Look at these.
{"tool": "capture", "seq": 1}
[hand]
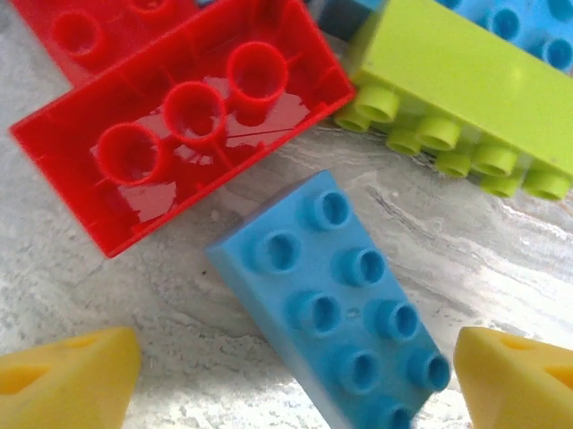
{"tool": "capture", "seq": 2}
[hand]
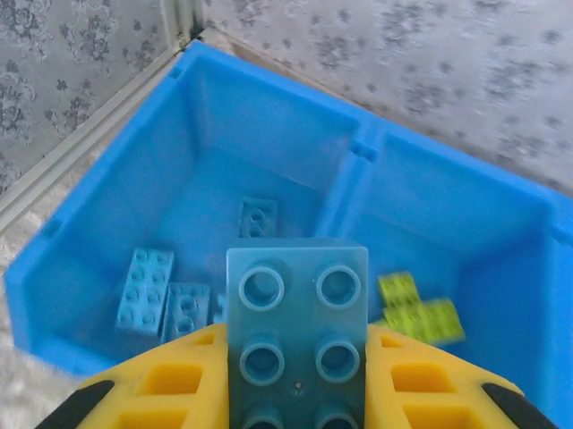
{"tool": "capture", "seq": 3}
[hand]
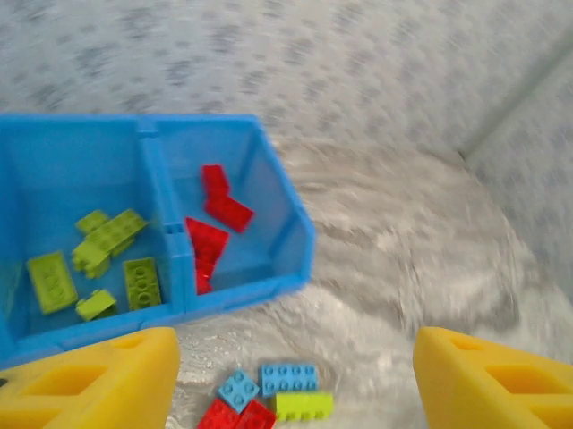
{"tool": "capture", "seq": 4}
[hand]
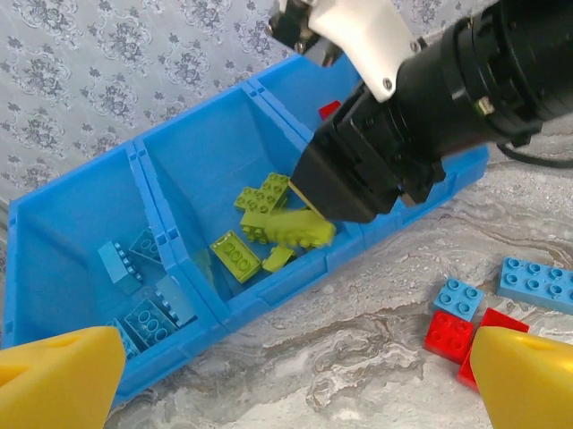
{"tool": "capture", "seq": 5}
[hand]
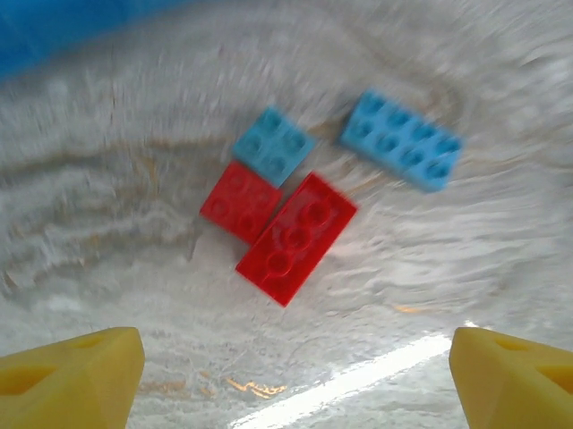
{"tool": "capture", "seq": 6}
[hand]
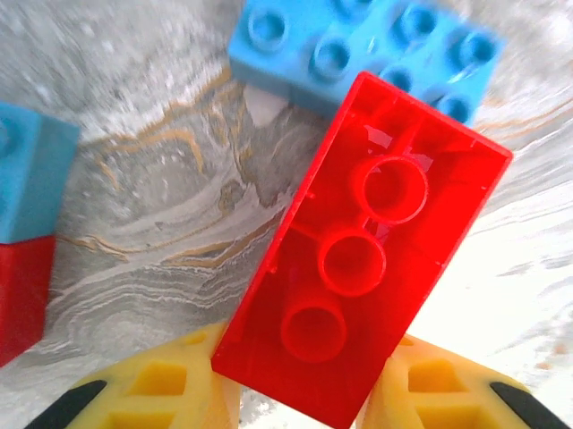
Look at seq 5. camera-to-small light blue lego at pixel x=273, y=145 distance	182 millimetres
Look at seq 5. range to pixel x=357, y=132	186 millimetres
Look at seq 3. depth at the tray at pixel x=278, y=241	468 millimetres
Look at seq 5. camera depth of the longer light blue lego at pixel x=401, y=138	191 millimetres
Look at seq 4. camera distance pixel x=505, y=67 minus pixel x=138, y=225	-334 millimetres
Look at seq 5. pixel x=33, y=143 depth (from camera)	185 millimetres
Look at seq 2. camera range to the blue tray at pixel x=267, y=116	290 millimetres
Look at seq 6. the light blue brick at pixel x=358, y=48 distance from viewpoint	85 millimetres
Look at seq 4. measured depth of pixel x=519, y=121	149 millimetres
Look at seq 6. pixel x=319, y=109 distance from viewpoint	100 millimetres
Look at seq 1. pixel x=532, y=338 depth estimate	117 millimetres
